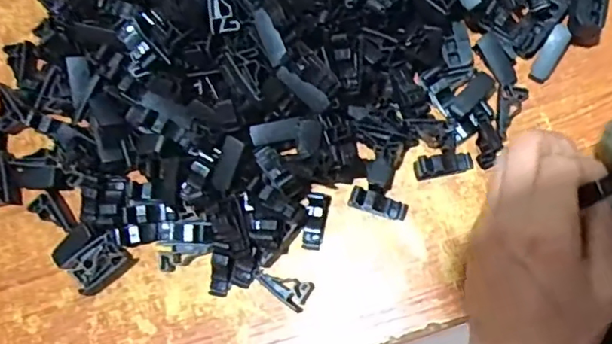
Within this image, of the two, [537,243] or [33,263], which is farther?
[33,263]

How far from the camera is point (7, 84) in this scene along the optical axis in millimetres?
347

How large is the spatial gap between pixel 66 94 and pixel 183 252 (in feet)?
0.357

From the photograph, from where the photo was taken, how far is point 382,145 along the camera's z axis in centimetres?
29.6

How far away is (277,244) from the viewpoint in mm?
292

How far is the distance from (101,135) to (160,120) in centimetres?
3.3

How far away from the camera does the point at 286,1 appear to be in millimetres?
289

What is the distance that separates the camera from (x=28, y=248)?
1.077 ft

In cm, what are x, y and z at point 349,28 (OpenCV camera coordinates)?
(2.2, -7.2, 29.4)

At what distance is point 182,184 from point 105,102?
2.34 inches

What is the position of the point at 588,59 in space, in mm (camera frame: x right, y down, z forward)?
(155, -62, 306)

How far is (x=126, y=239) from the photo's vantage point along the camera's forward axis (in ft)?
1.021

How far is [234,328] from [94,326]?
0.073m

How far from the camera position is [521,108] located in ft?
0.999

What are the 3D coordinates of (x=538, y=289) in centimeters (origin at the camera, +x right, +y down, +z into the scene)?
(9.6, 4.9, 22.8)

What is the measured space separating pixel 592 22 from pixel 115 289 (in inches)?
11.14

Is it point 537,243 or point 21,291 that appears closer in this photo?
point 537,243

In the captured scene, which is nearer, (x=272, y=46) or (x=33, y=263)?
(x=272, y=46)

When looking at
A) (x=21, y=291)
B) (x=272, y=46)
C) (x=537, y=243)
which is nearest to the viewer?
(x=537, y=243)

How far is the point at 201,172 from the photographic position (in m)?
0.298

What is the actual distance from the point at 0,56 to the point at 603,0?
0.335 metres

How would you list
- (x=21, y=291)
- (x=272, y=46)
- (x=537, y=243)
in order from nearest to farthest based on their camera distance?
(x=537, y=243) < (x=272, y=46) < (x=21, y=291)

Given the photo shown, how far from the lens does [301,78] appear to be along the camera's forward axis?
11.29 inches
